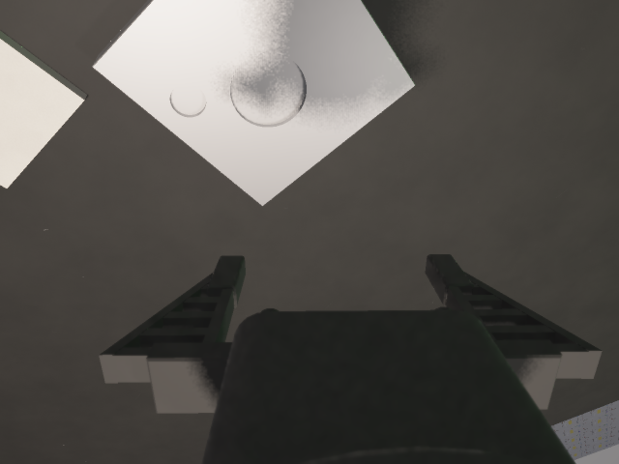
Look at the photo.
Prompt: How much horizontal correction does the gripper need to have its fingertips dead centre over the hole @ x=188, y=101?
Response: Roughly 53 mm.

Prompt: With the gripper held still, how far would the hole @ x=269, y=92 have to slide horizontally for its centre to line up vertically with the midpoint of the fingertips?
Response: Roughly 6 mm.

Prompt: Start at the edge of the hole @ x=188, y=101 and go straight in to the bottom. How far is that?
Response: Roughly 3 mm.

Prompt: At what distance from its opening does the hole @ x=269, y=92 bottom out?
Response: Roughly 4 mm.

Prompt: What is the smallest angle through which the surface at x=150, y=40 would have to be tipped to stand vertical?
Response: Roughly 90 deg.

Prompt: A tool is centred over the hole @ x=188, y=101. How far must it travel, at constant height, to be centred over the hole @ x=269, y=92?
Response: Roughly 48 mm.

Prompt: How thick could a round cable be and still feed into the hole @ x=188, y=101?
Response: Roughly 21 mm.

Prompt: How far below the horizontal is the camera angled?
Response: Roughly 48 deg.

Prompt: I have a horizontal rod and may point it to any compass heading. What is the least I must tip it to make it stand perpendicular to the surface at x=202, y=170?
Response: Roughly 90 deg.

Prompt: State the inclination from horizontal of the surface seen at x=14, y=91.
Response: Roughly 0 deg.

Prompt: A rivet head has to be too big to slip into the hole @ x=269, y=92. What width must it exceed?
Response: Roughly 46 mm.

